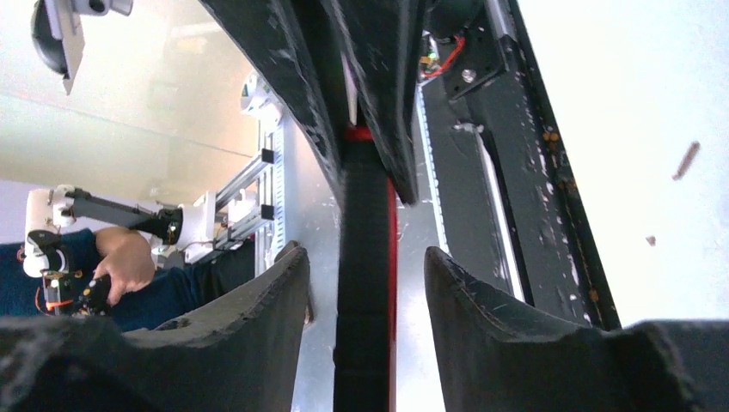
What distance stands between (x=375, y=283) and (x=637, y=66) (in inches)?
12.21

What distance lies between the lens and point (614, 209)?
0.288 metres

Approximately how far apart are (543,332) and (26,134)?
1832mm

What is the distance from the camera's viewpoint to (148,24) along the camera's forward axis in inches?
39.82

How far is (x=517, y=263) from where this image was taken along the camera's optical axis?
33.9 cm

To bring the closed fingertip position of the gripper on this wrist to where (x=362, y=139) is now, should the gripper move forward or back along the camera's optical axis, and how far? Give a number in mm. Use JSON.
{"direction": "back", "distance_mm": 30}

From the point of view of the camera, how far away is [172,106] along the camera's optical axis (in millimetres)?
1310

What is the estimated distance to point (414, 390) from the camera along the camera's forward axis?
40.2cm

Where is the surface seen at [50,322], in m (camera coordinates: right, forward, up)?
(-0.031, 0.035, -0.011)

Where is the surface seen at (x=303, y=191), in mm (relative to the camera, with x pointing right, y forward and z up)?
(-115, 659, 26)

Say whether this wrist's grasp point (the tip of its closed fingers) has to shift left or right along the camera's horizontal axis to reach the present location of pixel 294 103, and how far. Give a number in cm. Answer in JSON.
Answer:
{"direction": "left", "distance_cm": 1.9}

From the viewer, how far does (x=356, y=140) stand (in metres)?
0.119

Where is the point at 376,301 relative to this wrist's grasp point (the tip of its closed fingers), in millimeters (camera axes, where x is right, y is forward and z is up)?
(3, -41, -10)

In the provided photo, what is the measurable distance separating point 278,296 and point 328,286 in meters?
0.474

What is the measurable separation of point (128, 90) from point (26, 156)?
63.4 centimetres

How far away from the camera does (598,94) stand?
310 mm

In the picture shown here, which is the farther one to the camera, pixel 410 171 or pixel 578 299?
pixel 578 299

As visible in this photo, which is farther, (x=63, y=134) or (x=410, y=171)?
(x=63, y=134)

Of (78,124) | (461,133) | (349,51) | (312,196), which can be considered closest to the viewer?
(349,51)

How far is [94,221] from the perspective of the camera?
34.74 inches

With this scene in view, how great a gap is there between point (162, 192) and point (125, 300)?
1.158 meters

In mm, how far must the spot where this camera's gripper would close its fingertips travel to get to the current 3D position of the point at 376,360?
51

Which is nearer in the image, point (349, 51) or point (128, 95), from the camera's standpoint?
point (349, 51)

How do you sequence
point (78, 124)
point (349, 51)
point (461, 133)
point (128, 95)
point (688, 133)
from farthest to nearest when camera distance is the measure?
point (78, 124), point (128, 95), point (461, 133), point (688, 133), point (349, 51)

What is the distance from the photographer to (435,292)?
0.386 ft

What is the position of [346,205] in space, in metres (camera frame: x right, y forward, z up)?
(-0.007, 0.115, 0.000)

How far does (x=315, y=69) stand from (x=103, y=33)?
1254 mm
